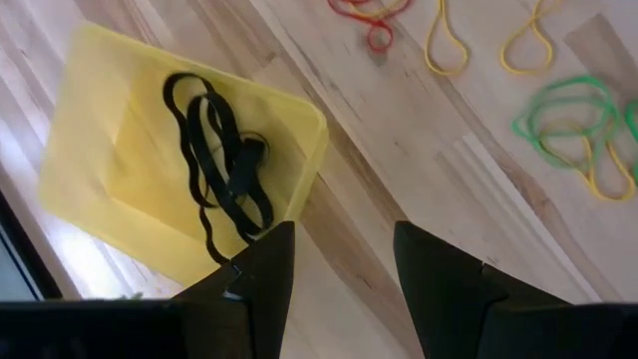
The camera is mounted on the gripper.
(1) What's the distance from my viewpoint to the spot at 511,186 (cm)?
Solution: about 27.3 cm
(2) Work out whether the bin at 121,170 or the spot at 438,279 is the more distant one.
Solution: the bin at 121,170
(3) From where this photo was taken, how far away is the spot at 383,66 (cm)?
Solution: about 29.1 cm
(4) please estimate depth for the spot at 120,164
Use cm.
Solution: about 36.8 cm
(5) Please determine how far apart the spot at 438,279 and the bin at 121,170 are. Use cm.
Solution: about 39.2 cm
